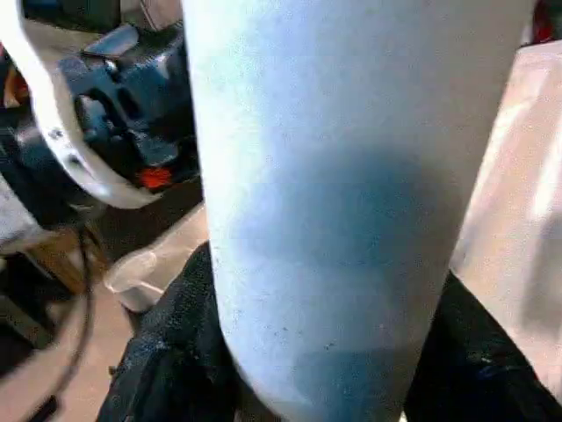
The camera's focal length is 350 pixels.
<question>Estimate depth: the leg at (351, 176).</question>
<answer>about 0.044 m</answer>
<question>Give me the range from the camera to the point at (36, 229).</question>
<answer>about 0.164 m</answer>
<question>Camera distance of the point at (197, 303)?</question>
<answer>about 0.072 m</answer>
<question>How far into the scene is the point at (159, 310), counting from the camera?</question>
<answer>about 0.071 m</answer>
